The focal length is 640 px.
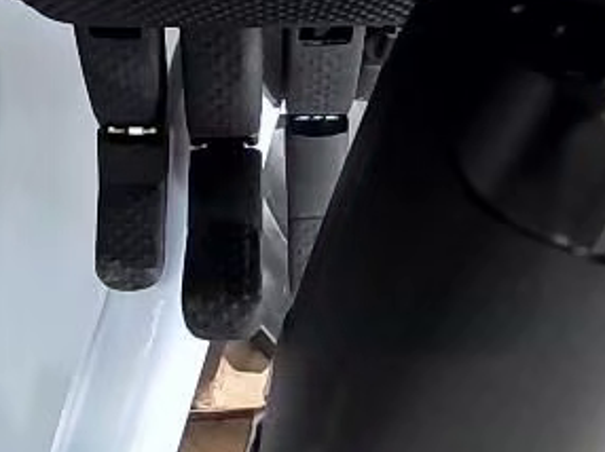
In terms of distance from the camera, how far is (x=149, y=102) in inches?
5.77

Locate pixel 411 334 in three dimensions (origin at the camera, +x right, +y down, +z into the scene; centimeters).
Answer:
(1.3, 1.3, 8.0)

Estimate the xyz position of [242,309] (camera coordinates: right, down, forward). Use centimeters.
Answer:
(-1.4, 1.9, 15.4)

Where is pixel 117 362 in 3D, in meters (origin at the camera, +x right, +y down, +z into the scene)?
(-0.059, 0.043, 0.209)

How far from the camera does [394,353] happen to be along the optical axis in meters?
0.082

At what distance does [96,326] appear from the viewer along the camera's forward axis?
0.219m

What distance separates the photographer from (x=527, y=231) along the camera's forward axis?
67mm

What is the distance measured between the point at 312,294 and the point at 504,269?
3.0cm

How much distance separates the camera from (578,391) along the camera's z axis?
79 mm

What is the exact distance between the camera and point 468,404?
82mm

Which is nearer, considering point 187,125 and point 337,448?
point 337,448

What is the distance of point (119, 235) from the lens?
0.151 metres

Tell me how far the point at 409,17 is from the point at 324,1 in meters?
0.020

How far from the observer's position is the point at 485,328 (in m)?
0.075

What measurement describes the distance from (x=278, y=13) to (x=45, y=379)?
193 mm

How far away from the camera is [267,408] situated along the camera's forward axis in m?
0.109

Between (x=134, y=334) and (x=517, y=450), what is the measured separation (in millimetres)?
146

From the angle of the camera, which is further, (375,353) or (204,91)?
(204,91)

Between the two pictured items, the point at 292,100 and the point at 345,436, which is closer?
the point at 345,436

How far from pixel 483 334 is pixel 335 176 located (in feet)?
0.273

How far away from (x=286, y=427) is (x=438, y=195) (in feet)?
0.161
